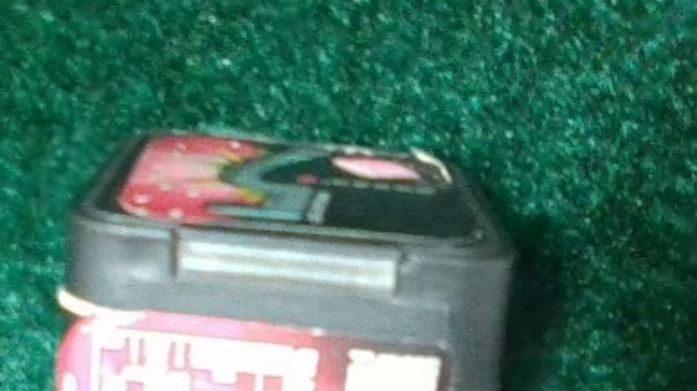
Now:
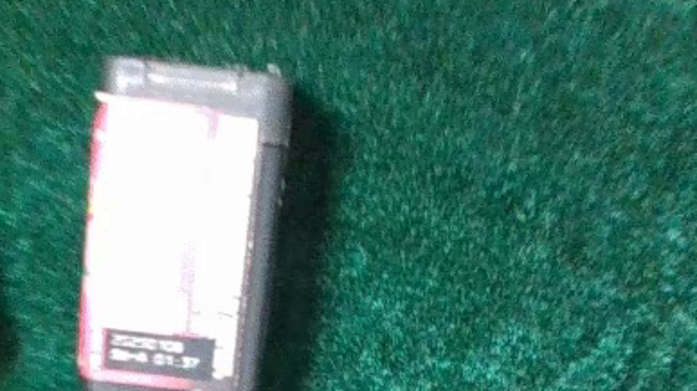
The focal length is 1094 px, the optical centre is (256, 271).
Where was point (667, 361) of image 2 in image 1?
out of view
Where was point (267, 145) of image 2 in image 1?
out of view
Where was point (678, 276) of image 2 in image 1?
out of view
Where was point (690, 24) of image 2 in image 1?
out of view
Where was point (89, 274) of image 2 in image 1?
out of view
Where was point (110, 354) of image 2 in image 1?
out of view
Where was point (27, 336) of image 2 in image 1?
out of view
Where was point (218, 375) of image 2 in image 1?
out of view
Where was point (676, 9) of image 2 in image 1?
out of view
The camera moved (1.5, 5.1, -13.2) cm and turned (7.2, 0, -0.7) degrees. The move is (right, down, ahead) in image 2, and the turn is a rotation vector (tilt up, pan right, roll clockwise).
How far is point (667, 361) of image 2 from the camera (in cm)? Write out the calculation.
In image 1: out of view, so can't triangulate
Depth by eye ≈ 29.3 cm
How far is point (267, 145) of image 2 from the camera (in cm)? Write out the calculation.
In image 1: out of view, so can't triangulate
Depth by eye ≈ 22.7 cm
